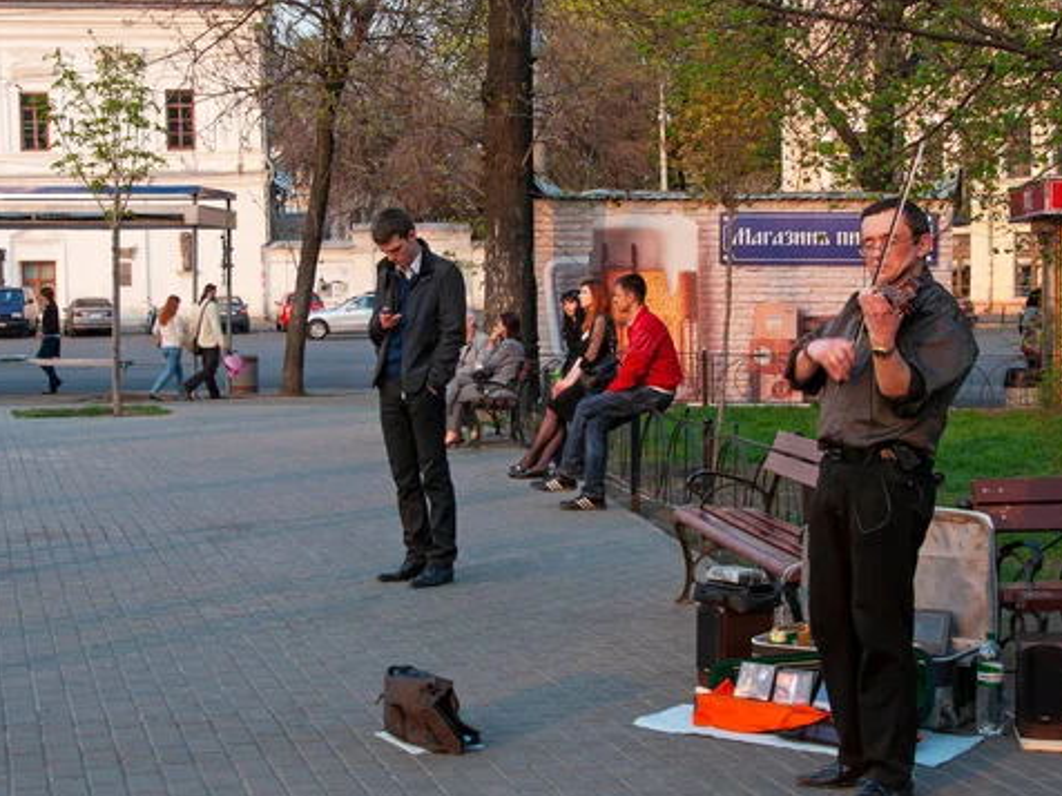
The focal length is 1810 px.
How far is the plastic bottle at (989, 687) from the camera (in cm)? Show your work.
Edge pixels: (989, 640), (989, 736)
Actual span ~ 35.7 cm
Apparent span = 736 - 640 = 96 px
Distance from the camera = focal length * actual span / apparent span = 1810 * 35.7 / 96 = 673.1 cm
